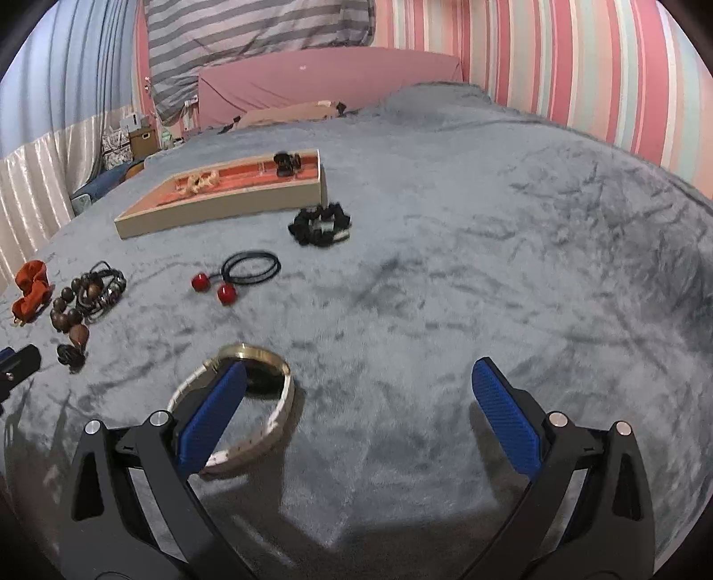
If this were one lens of a stereo pair, which would show the larger disparity between left and right images: the black scrunchie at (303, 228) or the white-strapped watch?
the white-strapped watch

Switching sharp focus from the white-strapped watch to the black scrunchie, should the focus distance move nearer or farther?
farther

If you cropped rows off the bottom of the photo one at a time, which of the white-strapped watch or the black scrunchie would disappear first?
the white-strapped watch

